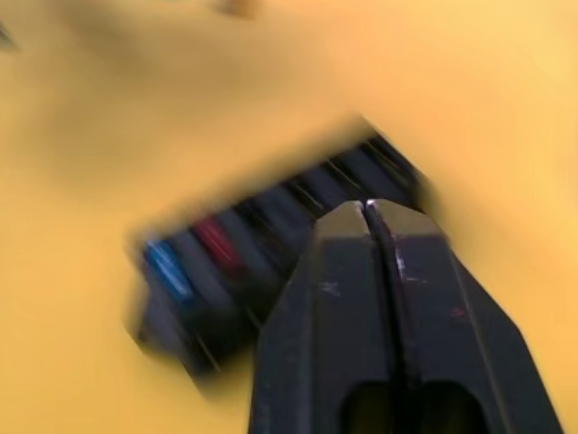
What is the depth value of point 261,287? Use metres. Approximately 0.155 m
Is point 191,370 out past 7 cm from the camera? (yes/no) Yes
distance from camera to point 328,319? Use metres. Approximately 0.064 m
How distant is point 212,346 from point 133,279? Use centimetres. Approximately 4.5 cm
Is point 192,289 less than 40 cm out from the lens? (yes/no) Yes
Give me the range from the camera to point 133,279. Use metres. Approximately 0.185 m
